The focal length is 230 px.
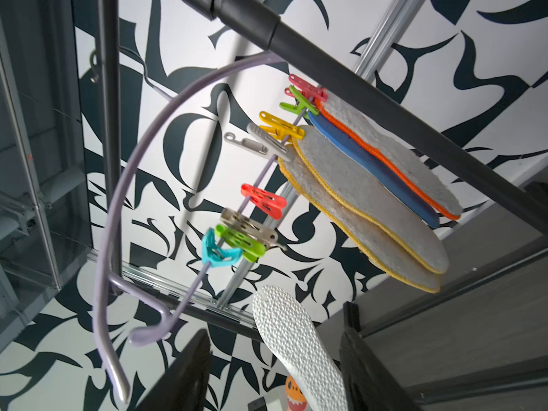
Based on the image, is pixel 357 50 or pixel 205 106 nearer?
pixel 357 50

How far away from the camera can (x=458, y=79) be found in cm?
41.9

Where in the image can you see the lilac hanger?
[119, 199]

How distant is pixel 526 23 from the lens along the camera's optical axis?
362 millimetres

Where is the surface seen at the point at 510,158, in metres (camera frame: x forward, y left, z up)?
(0.476, -0.500, 0.093)

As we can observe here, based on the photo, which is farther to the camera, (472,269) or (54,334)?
(54,334)

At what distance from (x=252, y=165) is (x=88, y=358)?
29.26 inches

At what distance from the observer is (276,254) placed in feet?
2.506

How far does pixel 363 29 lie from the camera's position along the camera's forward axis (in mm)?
399

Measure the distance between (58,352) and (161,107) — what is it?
0.736 m

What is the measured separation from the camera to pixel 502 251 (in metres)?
0.445

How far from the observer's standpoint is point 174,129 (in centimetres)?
55.8

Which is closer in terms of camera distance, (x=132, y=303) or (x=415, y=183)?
(x=415, y=183)

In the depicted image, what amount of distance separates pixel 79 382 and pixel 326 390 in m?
0.754

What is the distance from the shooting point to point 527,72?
39.5 centimetres

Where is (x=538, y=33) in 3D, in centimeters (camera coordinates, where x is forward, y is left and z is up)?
(36.6, -42.9, 26.0)

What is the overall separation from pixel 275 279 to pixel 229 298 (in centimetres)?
20.6

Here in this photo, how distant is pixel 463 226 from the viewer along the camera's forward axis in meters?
0.541
